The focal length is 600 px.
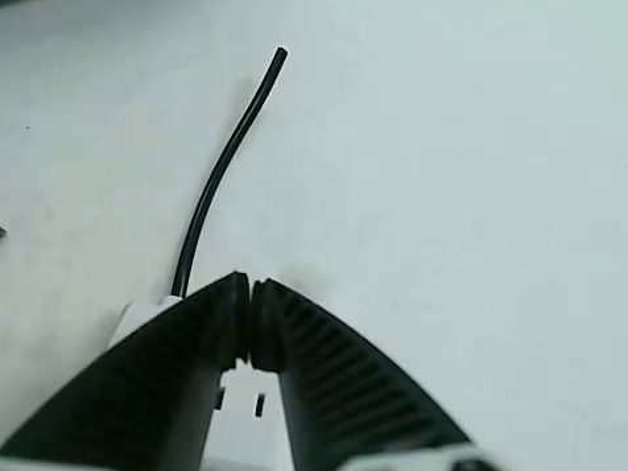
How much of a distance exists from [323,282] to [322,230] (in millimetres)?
22

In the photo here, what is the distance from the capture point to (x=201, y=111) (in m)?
0.256

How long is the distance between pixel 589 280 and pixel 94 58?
232 millimetres

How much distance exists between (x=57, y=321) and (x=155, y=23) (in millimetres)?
159

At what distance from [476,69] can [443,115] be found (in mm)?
39

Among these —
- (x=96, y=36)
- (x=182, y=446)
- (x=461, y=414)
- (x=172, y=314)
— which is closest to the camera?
(x=182, y=446)

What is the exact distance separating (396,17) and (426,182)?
105 mm

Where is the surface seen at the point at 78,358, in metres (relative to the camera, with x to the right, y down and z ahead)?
(-0.077, 0.040, 0.195)

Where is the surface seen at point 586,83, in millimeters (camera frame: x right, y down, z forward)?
(135, -76, 306)

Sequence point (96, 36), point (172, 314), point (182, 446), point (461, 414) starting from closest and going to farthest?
point (182, 446) < point (172, 314) < point (461, 414) < point (96, 36)

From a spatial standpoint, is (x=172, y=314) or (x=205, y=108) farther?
(x=205, y=108)

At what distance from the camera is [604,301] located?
23.9 cm

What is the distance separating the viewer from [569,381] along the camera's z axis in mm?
220

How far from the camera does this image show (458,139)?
270 mm

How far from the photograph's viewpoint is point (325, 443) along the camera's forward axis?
0.287ft

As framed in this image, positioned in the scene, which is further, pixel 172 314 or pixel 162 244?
pixel 162 244

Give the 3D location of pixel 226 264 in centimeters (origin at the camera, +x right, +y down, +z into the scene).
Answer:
(-3.2, 1.1, 21.9)

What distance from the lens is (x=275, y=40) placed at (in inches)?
11.29

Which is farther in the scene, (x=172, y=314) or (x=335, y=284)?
(x=335, y=284)

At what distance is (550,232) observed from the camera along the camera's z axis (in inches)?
9.96

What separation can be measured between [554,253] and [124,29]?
0.217 metres

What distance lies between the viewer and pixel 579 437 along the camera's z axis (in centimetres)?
21.0

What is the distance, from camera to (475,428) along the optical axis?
0.207 meters
